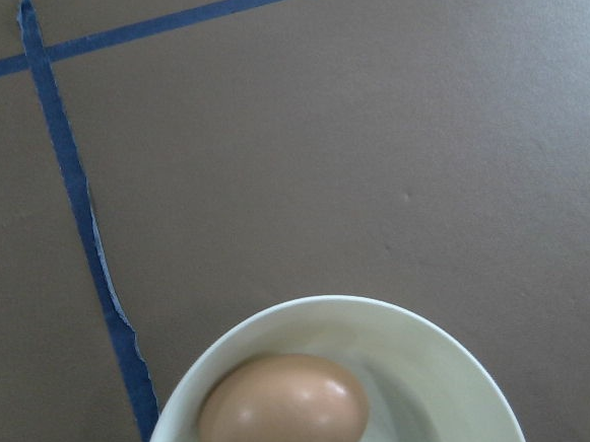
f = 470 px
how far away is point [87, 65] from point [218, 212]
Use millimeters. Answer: 103 mm
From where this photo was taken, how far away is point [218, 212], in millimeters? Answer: 218 mm
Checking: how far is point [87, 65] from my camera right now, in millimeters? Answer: 238 mm
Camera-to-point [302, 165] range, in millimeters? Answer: 229 mm
